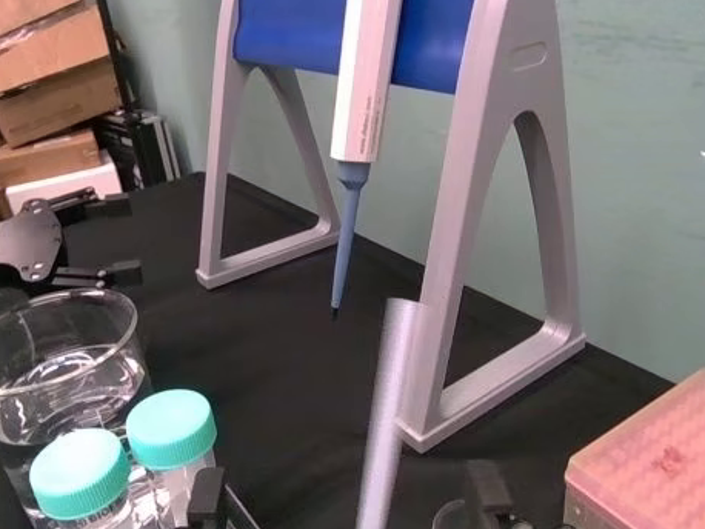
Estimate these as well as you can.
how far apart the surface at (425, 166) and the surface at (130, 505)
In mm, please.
768 millimetres
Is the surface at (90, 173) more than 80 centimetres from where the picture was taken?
yes
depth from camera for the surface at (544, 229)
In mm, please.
394 millimetres
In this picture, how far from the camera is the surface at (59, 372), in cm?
33.1 centimetres
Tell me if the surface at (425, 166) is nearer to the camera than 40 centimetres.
no
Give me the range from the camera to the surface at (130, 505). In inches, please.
8.9 inches
